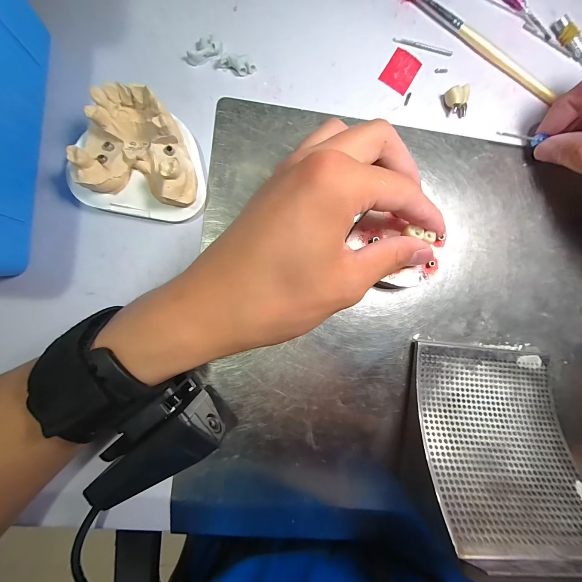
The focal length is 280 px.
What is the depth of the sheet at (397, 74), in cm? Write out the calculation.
Opposite edges: (411, 54), (390, 88)
Actual size ≈ 2.8 cm
Size in the image = √((411 − 390)² + (88 − 54)²) = 40 px
Depth = focal length × actual size / size in the image = 280 × 2.8 / 40 = 19.6 cm
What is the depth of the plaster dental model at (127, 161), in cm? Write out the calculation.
Opposite edges: (66, 155), (200, 156)
Actual size ≈ 7.7 cm
Size in the image = √((200 − 66)² + (156 − 155)²) = 134 px
Depth = focal length × actual size / size in the image = 280 × 7.7 / 134 = 16.1 cm
